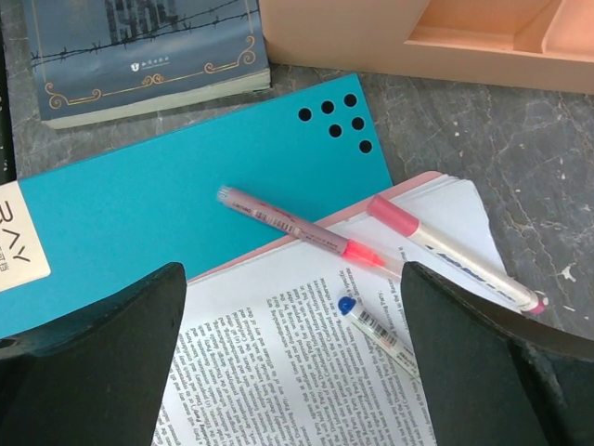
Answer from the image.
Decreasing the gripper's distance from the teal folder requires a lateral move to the left.
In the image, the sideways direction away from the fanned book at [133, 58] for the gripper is right.
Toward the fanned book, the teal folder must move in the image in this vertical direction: up.
